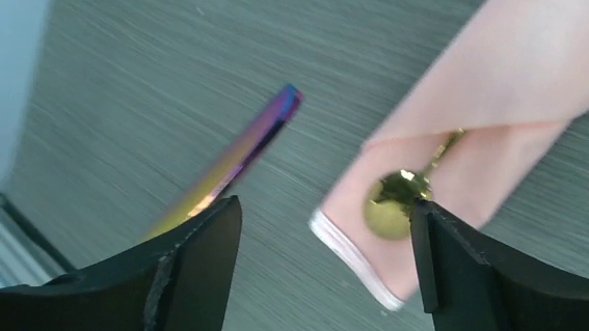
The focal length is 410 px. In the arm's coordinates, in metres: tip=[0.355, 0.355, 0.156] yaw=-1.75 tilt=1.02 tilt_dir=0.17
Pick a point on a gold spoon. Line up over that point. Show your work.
Gold spoon: at (393, 193)
Where the gripper would land: (430, 199)
Gap right in the image ≈ -0.016 m
Gap up in the image ≈ 0.004 m
Image right, in the arm's axes = (cos(yaw), sin(yaw)) = (cos(-1.75), sin(-1.75)) = (-0.178, -0.984)
Image up, in the arm's axes = (-sin(yaw), cos(yaw)) = (0.984, -0.178)
Move = gap right × image right + gap up × image up = -0.016 × (-0.178, -0.984) + 0.004 × (0.984, -0.178) = (0.007, 0.015) m
Goal = tip + move = (0.355, 0.355) + (0.007, 0.015) = (0.362, 0.370) m
Distance to move = √(0.007² + 0.015²) = 0.017 m
Lined up before moving (within 0.02 m)? 0.017 < 0.02, so yes
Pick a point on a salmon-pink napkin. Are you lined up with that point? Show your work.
Salmon-pink napkin: at (573, 21)
Where the gripper would land: (430, 199)
Gap right in the image ≈ 0.084 m
Gap up in the image ≈ 0.094 m
Image right, in the arm's axes = (cos(yaw), sin(yaw)) = (cos(-1.75), sin(-1.75)) = (-0.178, -0.984)
Image up, in the arm's axes = (-sin(yaw), cos(yaw)) = (0.984, -0.178)
Move = gap right × image right + gap up × image up = 0.084 × (-0.178, -0.984) + 0.094 × (0.984, -0.178) = (0.078, -0.099) m
Goal = tip + move = (0.355, 0.355) + (0.078, -0.099) = (0.433, 0.256) m
Distance to move = √(0.078² + (-0.099)²) = 0.126 m
Lined up (within 0.02 m)? 0.126 ≥ 0.02, so no
